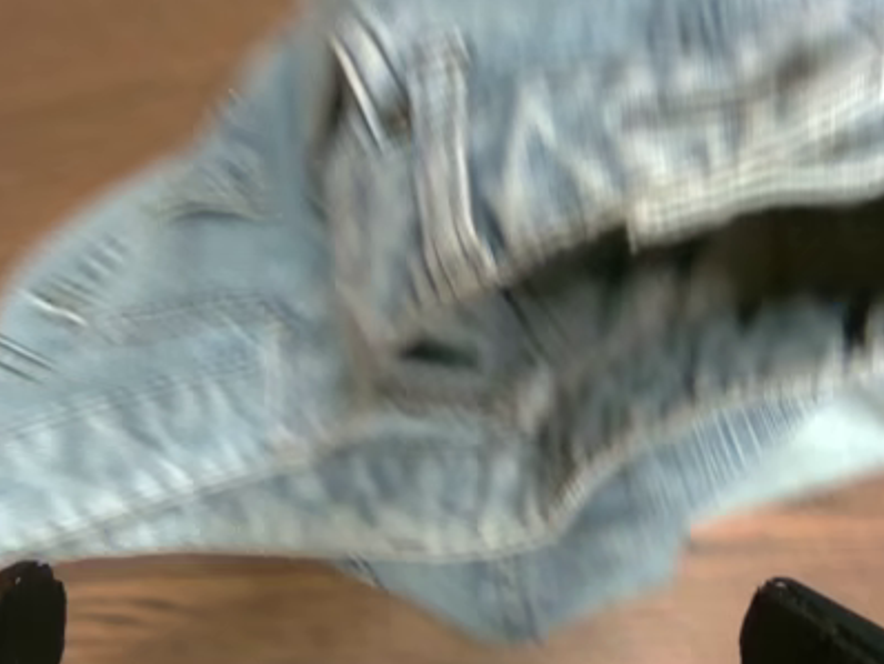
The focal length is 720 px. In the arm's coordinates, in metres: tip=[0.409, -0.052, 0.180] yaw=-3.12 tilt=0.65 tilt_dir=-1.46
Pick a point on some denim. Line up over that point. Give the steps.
Denim: at (320, 349)
Where the gripper would land: (438, 529)
Offset right in the picture ≈ -0.045 m
Offset up in the picture ≈ 0.068 m
Picture right, in the arm's axes = (cos(yaw), sin(yaw)) = (cos(-3.12), sin(-3.12)) = (-1.000, -0.022)
Picture up, in the arm's axes = (-sin(yaw), cos(yaw)) = (0.022, -1.000)
Move = offset right · picture right + offset up · picture up = -0.045 · (-1.000, -0.022) + 0.068 · (0.022, -1.000) = (0.046, -0.067) m
New position = tip + move = (0.409, -0.052) + (0.046, -0.067) = (0.455, -0.119) m
Distance to move = √(0.046² + (-0.067)²) = 0.081 m
Lined up before the move (within 0.02 m)? 0.081 ≥ 0.02, so no
